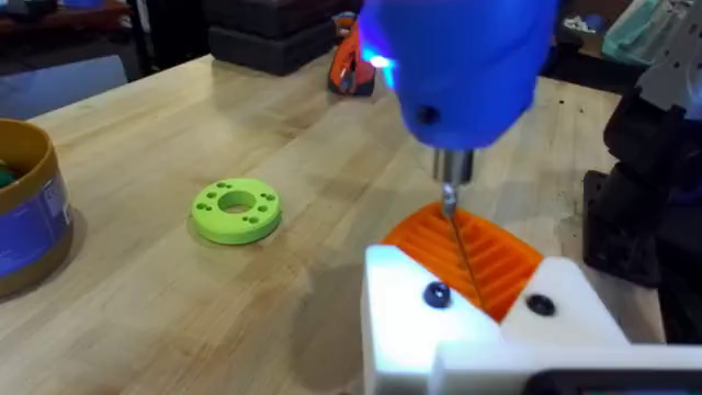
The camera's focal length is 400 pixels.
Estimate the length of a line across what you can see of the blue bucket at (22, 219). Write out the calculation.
True span ≈ 13.4 cm
Edge pixels: (36, 126), (36, 284)
Apparent span = 284 - 126 = 158 px
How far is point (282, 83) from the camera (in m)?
0.713
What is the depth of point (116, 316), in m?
0.316
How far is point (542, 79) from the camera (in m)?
0.865
